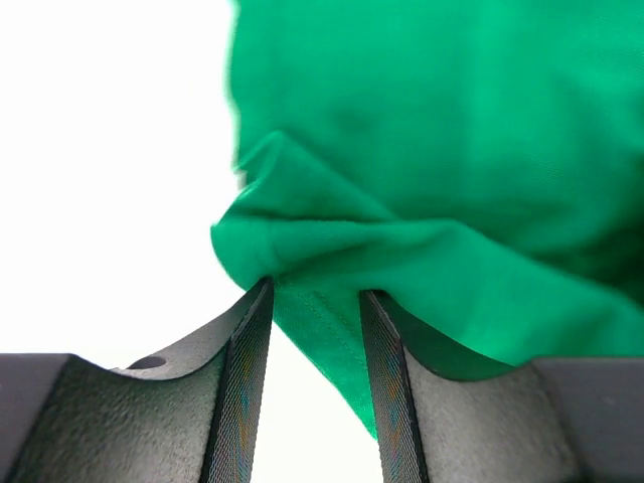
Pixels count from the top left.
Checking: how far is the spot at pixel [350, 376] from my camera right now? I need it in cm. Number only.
14.4

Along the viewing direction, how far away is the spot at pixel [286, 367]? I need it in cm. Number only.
15.5

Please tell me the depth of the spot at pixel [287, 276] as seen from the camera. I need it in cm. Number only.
13.4

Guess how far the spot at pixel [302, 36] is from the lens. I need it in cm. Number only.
12.7

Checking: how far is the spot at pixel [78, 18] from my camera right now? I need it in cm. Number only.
13.1

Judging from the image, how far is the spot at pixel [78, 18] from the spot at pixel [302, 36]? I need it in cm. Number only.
7.6

